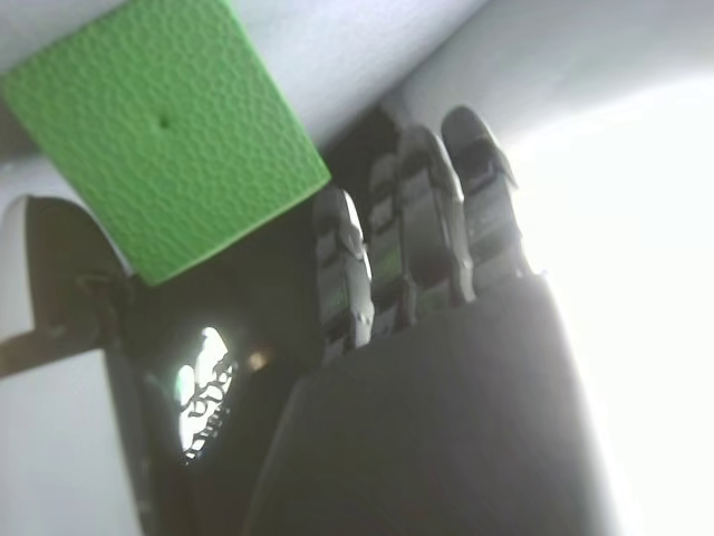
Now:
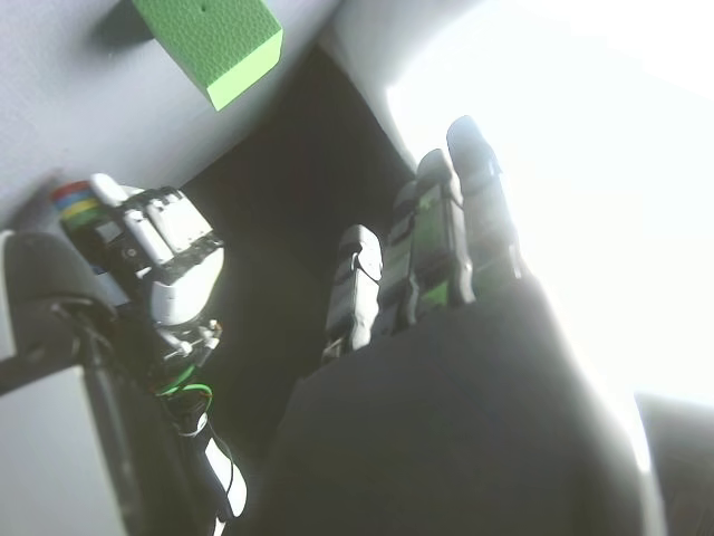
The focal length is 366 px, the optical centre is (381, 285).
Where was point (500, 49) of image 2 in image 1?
[633, 159]
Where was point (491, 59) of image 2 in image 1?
[616, 168]
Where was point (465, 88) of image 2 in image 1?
[567, 194]
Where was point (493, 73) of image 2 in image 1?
[615, 185]
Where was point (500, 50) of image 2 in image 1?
[633, 160]
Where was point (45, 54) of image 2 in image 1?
out of view
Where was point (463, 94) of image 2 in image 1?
[562, 200]
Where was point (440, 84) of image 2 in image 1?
[531, 182]
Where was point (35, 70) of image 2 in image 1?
out of view
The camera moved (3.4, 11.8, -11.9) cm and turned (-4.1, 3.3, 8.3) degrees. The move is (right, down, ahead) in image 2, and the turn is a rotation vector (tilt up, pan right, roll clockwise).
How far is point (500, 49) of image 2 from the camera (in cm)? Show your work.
Match in image 1: (633, 159)
Lens distortion: small
Corrected for the turn = (633, 159) rotated by (4.1, -3.3, -8.3) degrees = (588, 100)
Disparity in x = 588 - 500 = 88 px
Pixels from centre = 588 - 381 = 207 px
Depth = (focal length * move right - pixels from centre * move ahead) / disparity = (366 * 3.4 - 207 * (-11.9)) / 88 = (1244.4 - (-2463.3)) / 88 = 3707.7 / 88 = 42.1 cm
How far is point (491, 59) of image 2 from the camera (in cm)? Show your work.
Match in image 1: (616, 168)
Lens distortion: small
Corrected for the turn = (616, 168) rotated by (4.1, -3.3, -8.3) degrees = (573, 112)
Disparity in x = 573 - 491 = 82 px
Pixels from centre = 573 - 381 = 192 px
Depth = (focal length * move right - pixels from centre * move ahead) / disparity = (366 * 3.4 - 192 * (-11.9)) / 82 = (1244.4 - (-2284.8)) / 82 = 3529.2 / 82 = 43.0 cm
